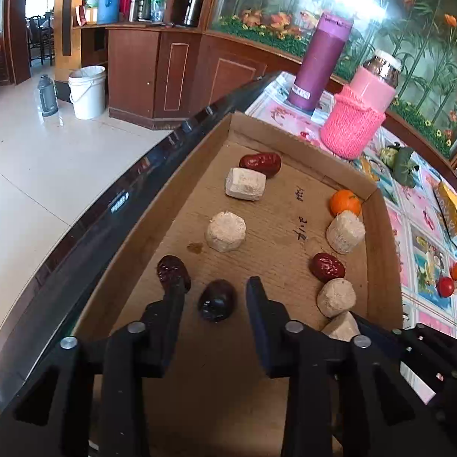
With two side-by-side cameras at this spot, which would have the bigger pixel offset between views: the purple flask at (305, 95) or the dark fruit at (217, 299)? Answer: The dark fruit.
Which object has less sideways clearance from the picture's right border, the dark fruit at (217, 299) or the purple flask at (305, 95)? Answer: The purple flask.
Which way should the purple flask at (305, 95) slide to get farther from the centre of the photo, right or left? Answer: Right.
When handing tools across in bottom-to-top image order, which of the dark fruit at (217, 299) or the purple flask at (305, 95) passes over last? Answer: The purple flask.
